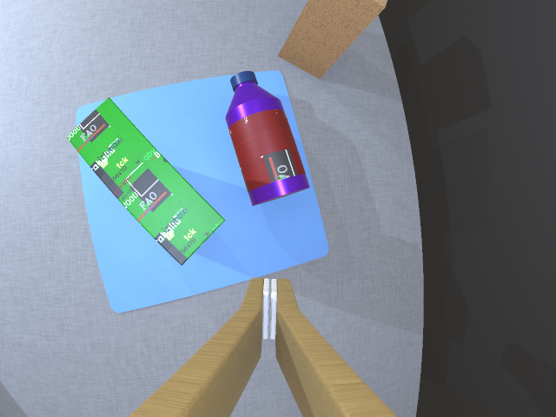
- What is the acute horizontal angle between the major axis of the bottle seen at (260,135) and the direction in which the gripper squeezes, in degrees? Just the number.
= 70
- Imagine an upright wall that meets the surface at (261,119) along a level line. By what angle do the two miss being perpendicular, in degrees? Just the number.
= 10
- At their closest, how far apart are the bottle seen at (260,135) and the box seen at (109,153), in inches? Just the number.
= 2
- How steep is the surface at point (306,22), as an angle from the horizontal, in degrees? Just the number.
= 90
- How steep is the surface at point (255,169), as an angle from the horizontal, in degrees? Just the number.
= 48
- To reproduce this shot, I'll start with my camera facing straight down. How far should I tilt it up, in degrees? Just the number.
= 17
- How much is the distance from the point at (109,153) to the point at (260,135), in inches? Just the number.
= 6
